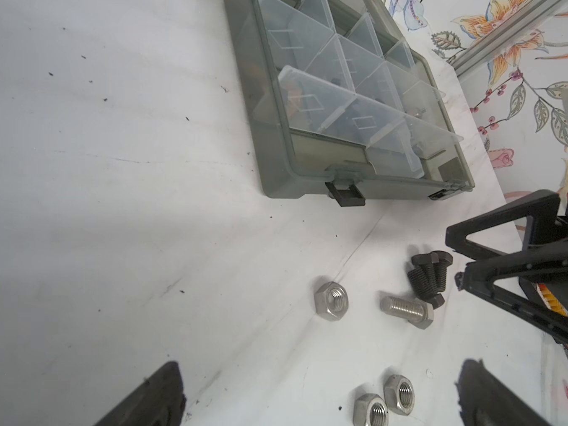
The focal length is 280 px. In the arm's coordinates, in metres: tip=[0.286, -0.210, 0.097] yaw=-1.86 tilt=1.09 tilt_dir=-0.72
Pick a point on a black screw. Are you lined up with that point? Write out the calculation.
Black screw: pixel (442, 261)
Where the gripper would land, going straight down: (220, 377)
Error right in the picture ≈ 0.223 m
Error up in the picture ≈ 0.100 m
Picture right, in the arm's axes = (cos(yaw), sin(yaw)) = (cos(-1.86), sin(-1.86)) = (-0.285, -0.958)
Picture up, in the arm's axes = (-sin(yaw), cos(yaw)) = (0.958, -0.285)
Move = error right * picture right + error up * picture up = 0.223 * (-0.285, -0.958) + 0.100 * (0.958, -0.285) = (0.032, -0.242) m
Goal = tip + move = (0.286, -0.210) + (0.032, -0.242) = (0.318, -0.452) m
Distance to move = sqrt(0.032^2 + (-0.242)^2) = 0.244 m
Lined up (within 0.02 m)? 0.244 >= 0.02, so no
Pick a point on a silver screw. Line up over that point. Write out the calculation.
Silver screw: pixel (416, 312)
Where the gripper would land, going straight down: (220, 377)
Error right in the picture ≈ 0.169 m
Error up in the picture ≈ 0.045 m
Picture right, in the arm's axes = (cos(yaw), sin(yaw)) = (cos(-1.86), sin(-1.86)) = (-0.285, -0.958)
Picture up, in the arm's axes = (-sin(yaw), cos(yaw)) = (0.958, -0.285)
Move = error right * picture right + error up * picture up = 0.169 * (-0.285, -0.958) + 0.045 * (0.958, -0.285) = (-0.005, -0.175) m
Goal = tip + move = (0.286, -0.210) + (-0.005, -0.175) = (0.281, -0.385) m
Distance to move = sqrt((-0.005)^2 + (-0.175)^2) = 0.175 m
Lined up already (within 0.02 m)? 0.175 >= 0.02, so no
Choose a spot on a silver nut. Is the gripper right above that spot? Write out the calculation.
Silver nut: pixel (369, 406)
Where the gripper would land, going straight down: (220, 377)
Error right in the picture ≈ 0.105 m
Error up in the picture ≈ -0.020 m
Picture right, in the arm's axes = (cos(yaw), sin(yaw)) = (cos(-1.86), sin(-1.86)) = (-0.285, -0.958)
Picture up, in the arm's axes = (-sin(yaw), cos(yaw)) = (0.958, -0.285)
Move = error right * picture right + error up * picture up = 0.105 * (-0.285, -0.958) + (-0.020) * (0.958, -0.285) = (-0.049, -0.095) m
Goal = tip + move = (0.286, -0.210) + (-0.049, -0.095) = (0.237, -0.305) m
Distance to move = sqrt((-0.049)^2 + (-0.095)^2) = 0.107 m
Lined up (within 0.02 m)? 0.107 >= 0.02, so no
